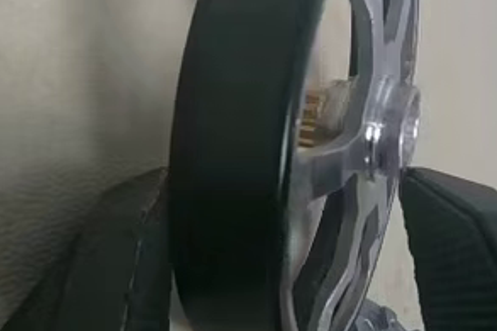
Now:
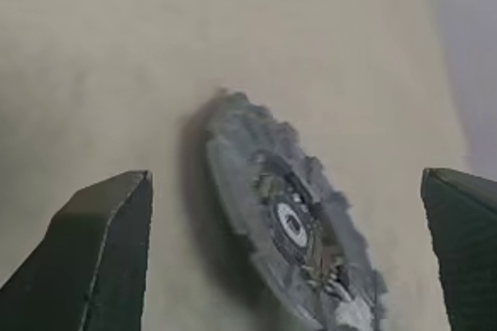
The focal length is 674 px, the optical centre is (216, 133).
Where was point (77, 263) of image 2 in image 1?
on the gripper
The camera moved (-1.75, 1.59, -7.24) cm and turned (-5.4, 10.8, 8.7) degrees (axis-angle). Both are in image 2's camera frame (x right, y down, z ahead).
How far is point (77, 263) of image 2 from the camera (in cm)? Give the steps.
Match in image 1: it moves with the camera, so can't triangulate
Depth ≈ 7.3 cm
